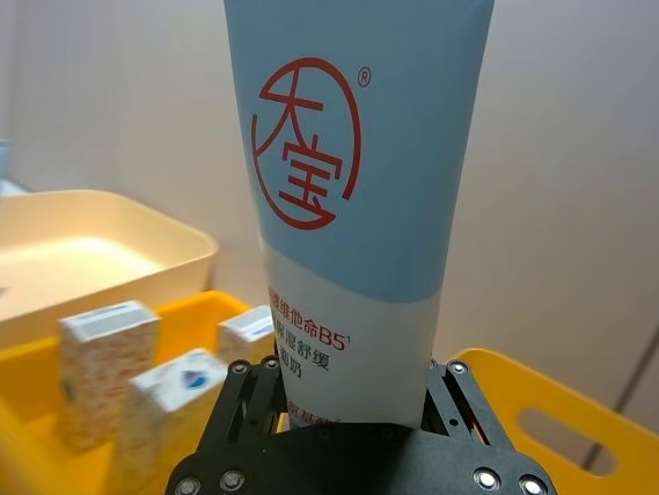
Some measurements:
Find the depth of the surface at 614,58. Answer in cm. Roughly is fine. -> approx. 37 centimeters
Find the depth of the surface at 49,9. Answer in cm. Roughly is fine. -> approx. 68 centimeters
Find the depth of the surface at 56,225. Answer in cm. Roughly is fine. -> approx. 62 centimeters
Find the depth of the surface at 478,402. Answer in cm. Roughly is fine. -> approx. 14 centimeters
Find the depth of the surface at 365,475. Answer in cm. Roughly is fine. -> approx. 11 centimeters
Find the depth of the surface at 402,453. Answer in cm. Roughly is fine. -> approx. 11 centimeters
